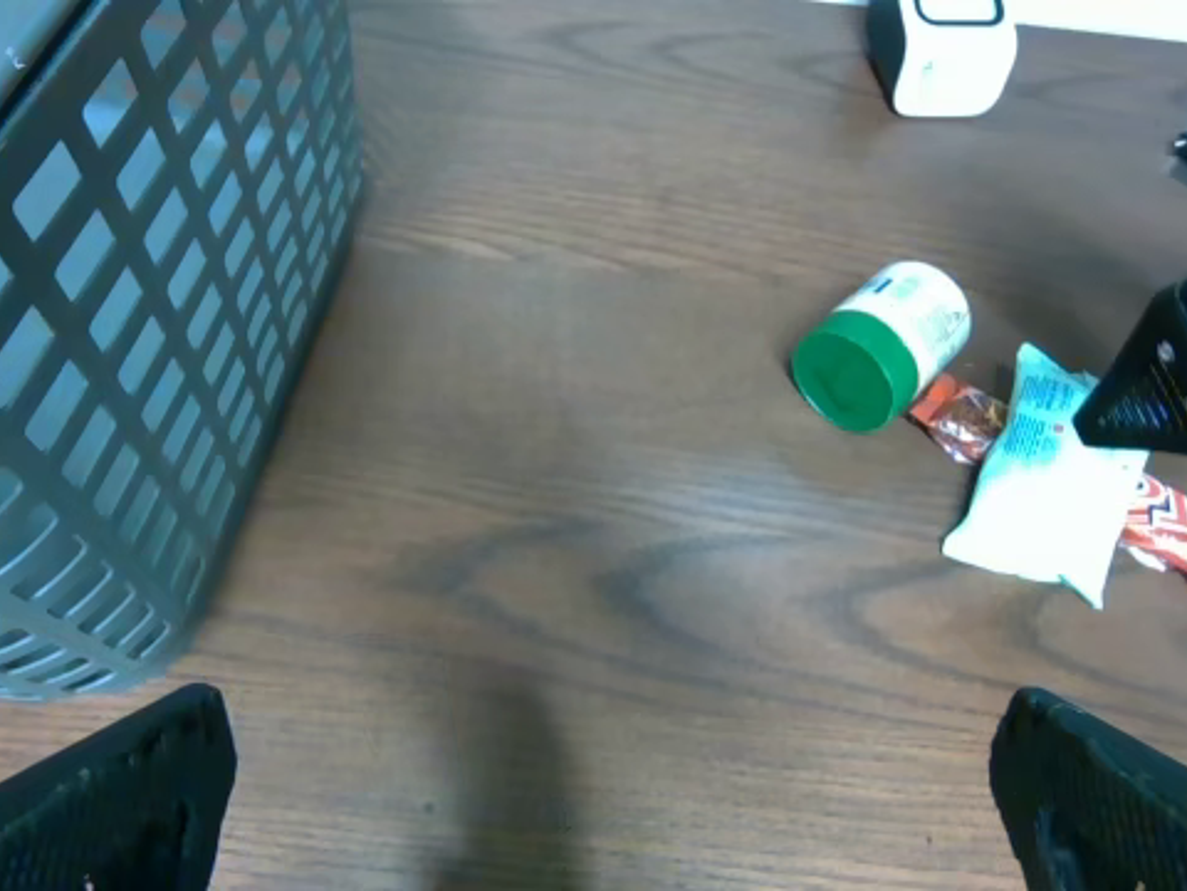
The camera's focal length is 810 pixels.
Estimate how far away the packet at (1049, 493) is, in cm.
45.5
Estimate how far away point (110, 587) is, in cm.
27.8
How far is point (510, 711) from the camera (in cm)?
37.4
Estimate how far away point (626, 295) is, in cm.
50.8
